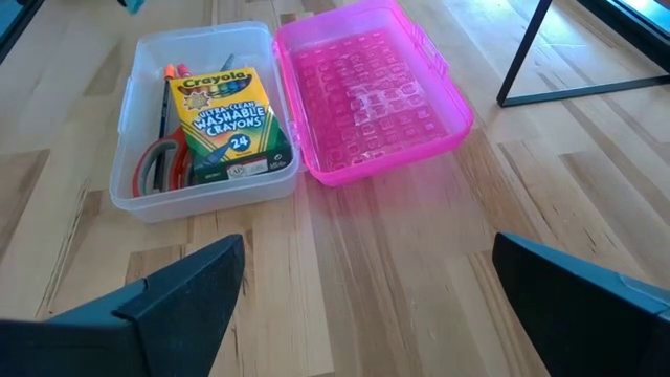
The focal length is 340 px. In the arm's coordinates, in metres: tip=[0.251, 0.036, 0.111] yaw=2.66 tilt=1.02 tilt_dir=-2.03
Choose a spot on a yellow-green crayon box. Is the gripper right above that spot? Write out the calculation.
Yellow-green crayon box: at (228, 120)
Spot straight below the gripper: (363, 346)
Gap right in the picture: about -0.099 m
Gap up in the picture: about 0.148 m
Picture right, in the arm's axes = (cos(yaw), sin(yaw)) = (cos(2.66), sin(2.66)) = (-0.886, 0.463)
Picture up, in the arm's axes = (-sin(yaw), cos(yaw)) = (-0.463, -0.886)
Move = gap right * picture right + gap up * picture up = -0.099 * (-0.886, 0.463) + 0.148 * (-0.463, -0.886) = (0.019, -0.177) m
New position = tip + move = (0.251, 0.036) + (0.019, -0.177) = (0.270, -0.141) m
Distance to move = sqrt(0.019^2 + (-0.177)^2) = 0.178 m
Lined up (within 0.02 m)? 0.178 >= 0.02, so no
